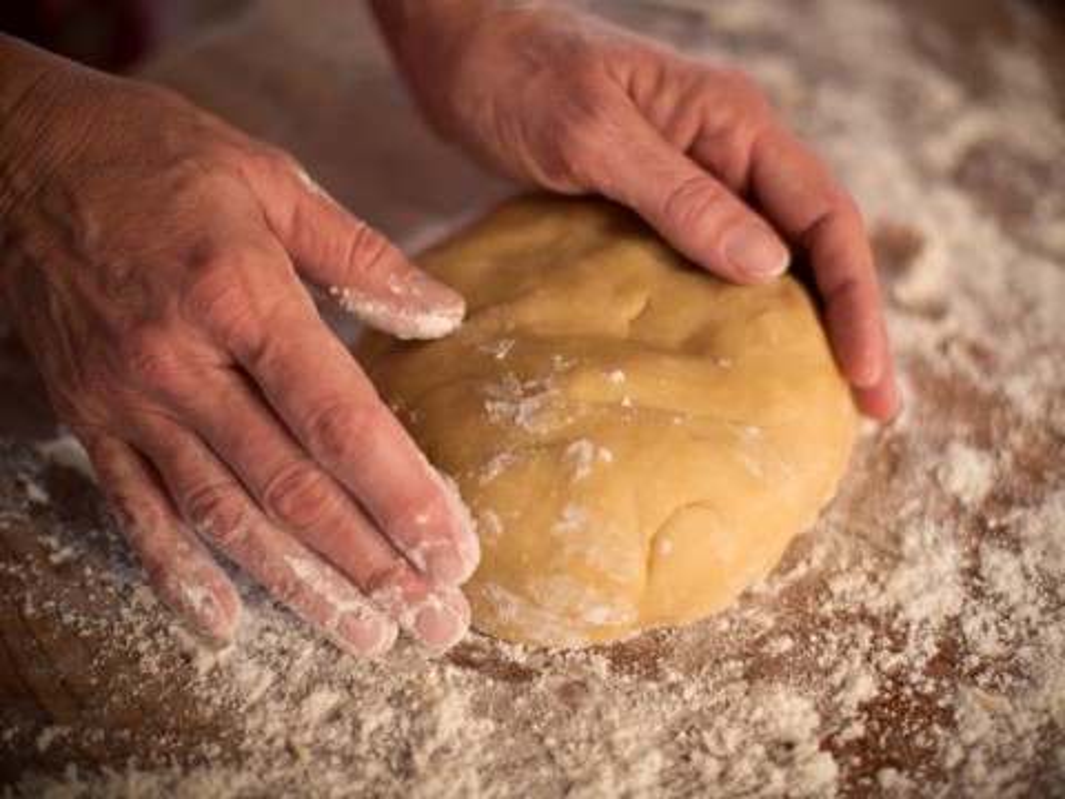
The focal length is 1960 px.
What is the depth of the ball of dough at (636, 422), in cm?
54.4
